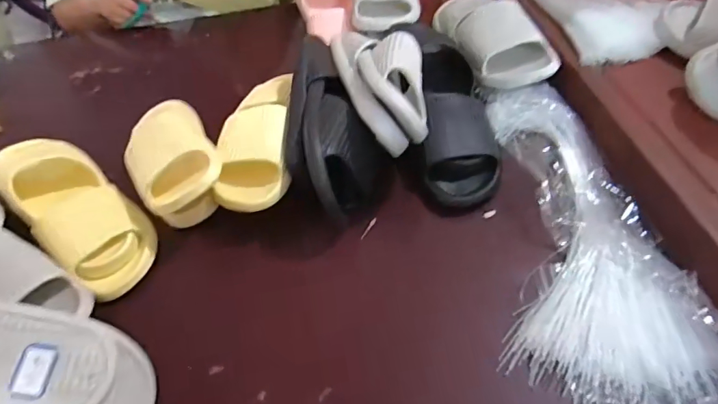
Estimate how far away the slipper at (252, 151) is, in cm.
60.0
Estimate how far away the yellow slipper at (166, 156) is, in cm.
59.2
